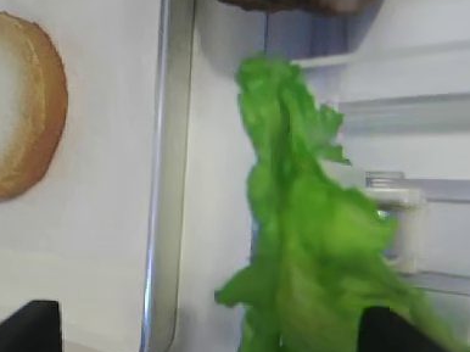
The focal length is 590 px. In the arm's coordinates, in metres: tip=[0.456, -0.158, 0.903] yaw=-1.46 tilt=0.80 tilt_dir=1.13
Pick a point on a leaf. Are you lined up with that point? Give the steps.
Leaf: pixel (312, 232)
Spot straight below the gripper: (284, 318)
Error right in the picture ≈ 0.018 m
Error up in the picture ≈ 0.021 m
Picture right, in the arm's axes = (cos(yaw), sin(yaw)) = (cos(-1.46), sin(-1.46)) = (0.111, -0.994)
Picture up, in the arm's axes = (-sin(yaw), cos(yaw)) = (0.994, 0.111)
Move = error right * picture right + error up * picture up = 0.018 * (0.111, -0.994) + 0.021 * (0.994, 0.111) = (0.023, -0.016) m
Goal = tip + move = (0.456, -0.158) + (0.023, -0.016) = (0.479, -0.174) m
Length of the move = sqrt(0.023^2 + (-0.016)^2) = 0.028 m
Lined up (within 0.02 m)? 0.028 >= 0.02, so no
